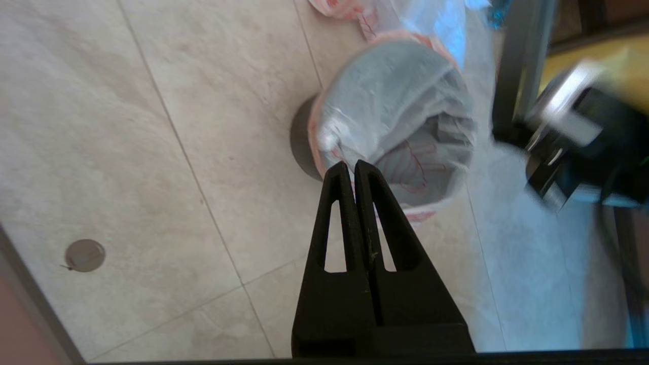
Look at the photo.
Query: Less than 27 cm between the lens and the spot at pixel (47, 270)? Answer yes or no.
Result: no
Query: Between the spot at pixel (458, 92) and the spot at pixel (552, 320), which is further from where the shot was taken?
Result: spot at pixel (552, 320)
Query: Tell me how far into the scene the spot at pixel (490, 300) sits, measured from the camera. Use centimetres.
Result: 92.8
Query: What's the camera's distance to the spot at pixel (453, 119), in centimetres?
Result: 50.0
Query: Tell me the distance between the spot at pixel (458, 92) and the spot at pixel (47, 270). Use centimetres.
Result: 74.6
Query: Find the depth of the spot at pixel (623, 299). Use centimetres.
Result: 113.8
